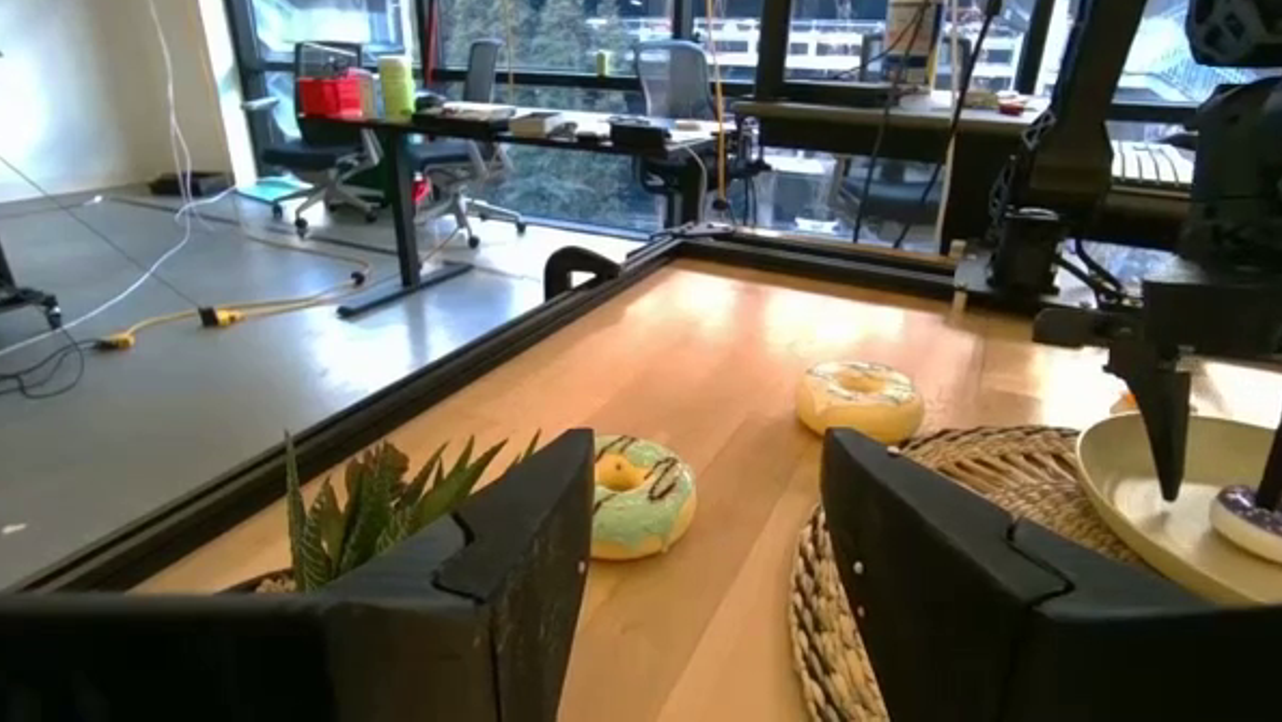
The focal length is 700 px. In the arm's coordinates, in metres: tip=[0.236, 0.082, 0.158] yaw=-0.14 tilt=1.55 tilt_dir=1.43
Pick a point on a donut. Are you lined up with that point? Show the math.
Donut: at (1270, 522)
Going straight down, the gripper lands: below the picture
Gap right in the picture ≈ 0.293 m
Gap up in the picture ≈ 0.186 m
Picture right, in the arm's axes = (cos(yaw), sin(yaw)) = (cos(-0.14), sin(-0.14)) = (0.990, -0.140)
Picture up, in the arm's axes = (-sin(yaw), cos(yaw)) = (0.140, 0.990)
Move = gap right × picture right + gap up × picture up = 0.293 × (0.990, -0.140) + 0.186 × (0.140, 0.990) = (0.316, 0.143) m
Target = tip + move = (0.236, 0.082) + (0.316, 0.143) = (0.552, 0.225) m
Distance to move = √(0.316² + 0.143²) = 0.347 m
Lined up (within 0.02 m)? 0.347 ≥ 0.02, so no
